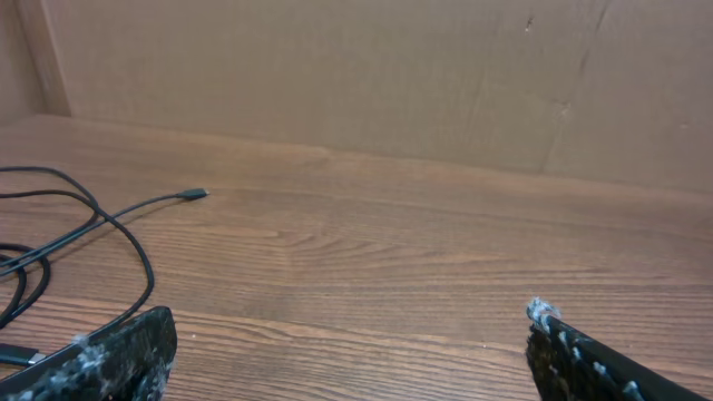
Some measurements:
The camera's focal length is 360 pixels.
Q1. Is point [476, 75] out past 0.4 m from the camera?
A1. Yes.

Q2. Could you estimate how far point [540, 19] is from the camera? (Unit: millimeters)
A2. Approximately 509 mm.

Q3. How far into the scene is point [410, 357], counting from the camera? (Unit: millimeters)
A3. Approximately 279 mm.

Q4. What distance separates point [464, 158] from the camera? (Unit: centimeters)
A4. Approximately 61.6 cm.

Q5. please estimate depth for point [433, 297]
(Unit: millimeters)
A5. Approximately 336 mm.

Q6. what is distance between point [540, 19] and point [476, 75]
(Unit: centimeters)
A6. Approximately 11.1 cm.

